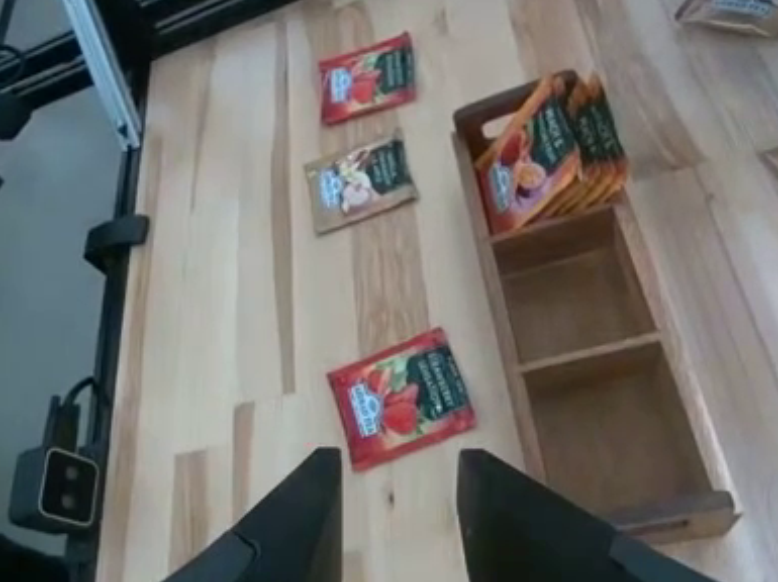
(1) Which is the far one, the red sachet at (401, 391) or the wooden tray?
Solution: red sachet
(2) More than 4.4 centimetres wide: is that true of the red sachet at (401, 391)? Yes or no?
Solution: Yes
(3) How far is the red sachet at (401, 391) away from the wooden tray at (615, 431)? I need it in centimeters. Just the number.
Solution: 11.7
